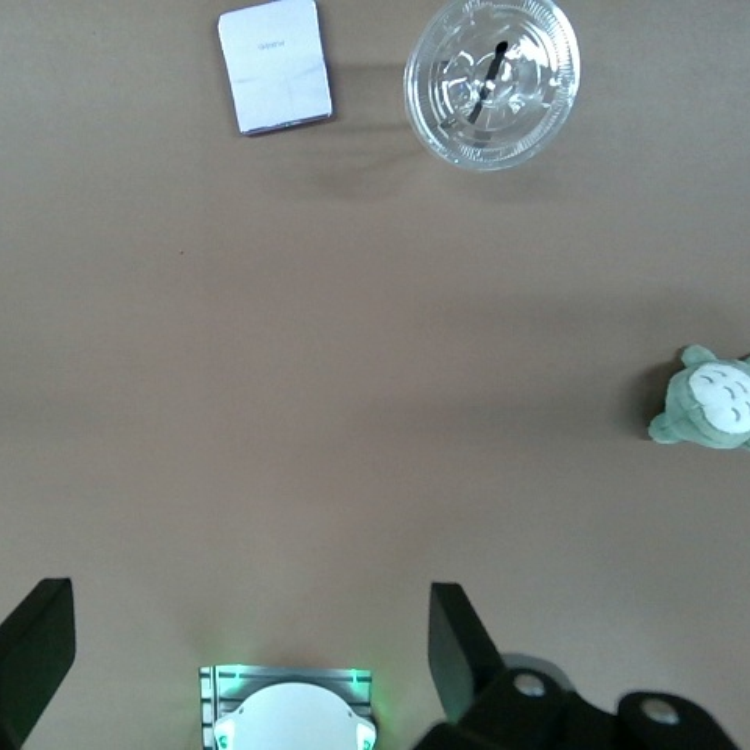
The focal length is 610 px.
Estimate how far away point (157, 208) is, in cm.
51.0
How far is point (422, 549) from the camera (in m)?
0.62
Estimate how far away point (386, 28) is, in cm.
46.3
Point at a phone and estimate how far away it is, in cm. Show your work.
Pixel: (275, 64)
Opposite edges: (228, 75), (324, 54)
Apparent size = √((324 - 228)² + (75 - 54)²) = 98 px
Physical size ≈ 7.6 cm
Distance = focal length · physical size / apparent size = 610 · 7.6 / 98 = 47.3 cm
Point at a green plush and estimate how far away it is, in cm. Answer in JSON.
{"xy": [719, 402], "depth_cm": 49.8}
